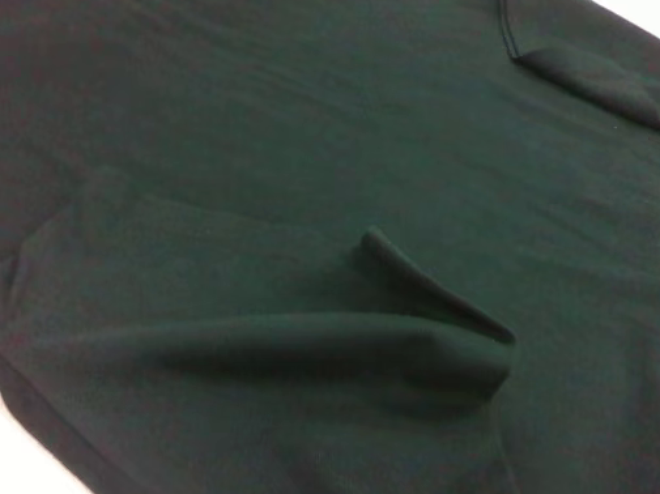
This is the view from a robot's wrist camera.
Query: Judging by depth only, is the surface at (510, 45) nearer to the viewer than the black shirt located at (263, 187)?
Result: no
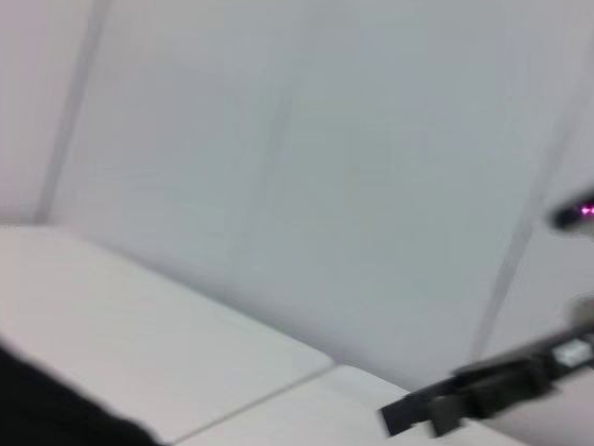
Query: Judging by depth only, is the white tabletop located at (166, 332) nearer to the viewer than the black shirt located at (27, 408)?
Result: no
